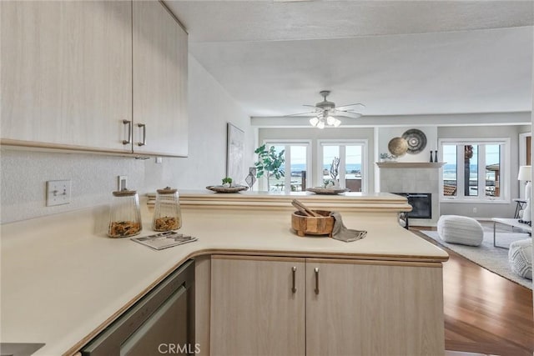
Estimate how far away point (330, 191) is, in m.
1.921
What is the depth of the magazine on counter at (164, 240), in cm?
137.0
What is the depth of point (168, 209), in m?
1.606
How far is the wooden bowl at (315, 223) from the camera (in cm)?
146.2
